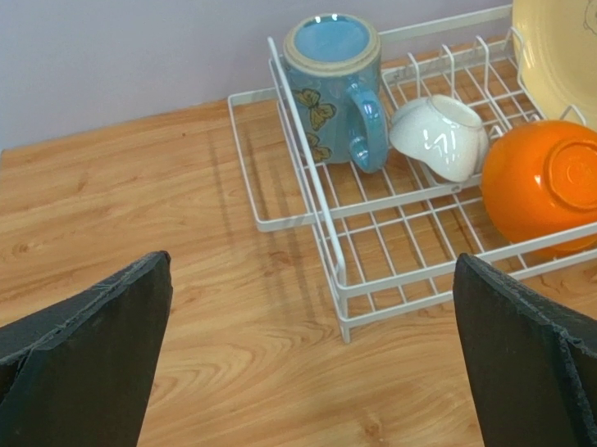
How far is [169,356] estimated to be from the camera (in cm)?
47.3

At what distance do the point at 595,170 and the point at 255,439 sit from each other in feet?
1.104

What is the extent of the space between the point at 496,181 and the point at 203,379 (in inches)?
11.60

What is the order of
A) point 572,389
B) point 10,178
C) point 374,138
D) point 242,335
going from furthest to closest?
point 10,178 → point 242,335 → point 374,138 → point 572,389

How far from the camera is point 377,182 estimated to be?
1.801 ft

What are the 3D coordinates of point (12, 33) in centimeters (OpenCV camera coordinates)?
(-28.4, -18.9, 52.8)

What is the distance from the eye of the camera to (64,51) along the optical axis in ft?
1.822

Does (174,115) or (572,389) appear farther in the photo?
(174,115)

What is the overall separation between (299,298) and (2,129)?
40.4 cm

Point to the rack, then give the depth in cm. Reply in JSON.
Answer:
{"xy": [344, 296], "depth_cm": 38.6}

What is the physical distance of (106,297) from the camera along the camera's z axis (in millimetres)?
108

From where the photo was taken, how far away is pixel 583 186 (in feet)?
1.293

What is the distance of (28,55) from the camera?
550 millimetres

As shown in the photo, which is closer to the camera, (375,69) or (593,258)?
(375,69)

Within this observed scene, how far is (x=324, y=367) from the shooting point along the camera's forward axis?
1.490 ft

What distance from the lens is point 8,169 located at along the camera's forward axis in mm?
619

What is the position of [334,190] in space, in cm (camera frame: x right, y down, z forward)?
(3.5, -3.3, 51.8)

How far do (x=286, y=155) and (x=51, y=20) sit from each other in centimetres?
27.3
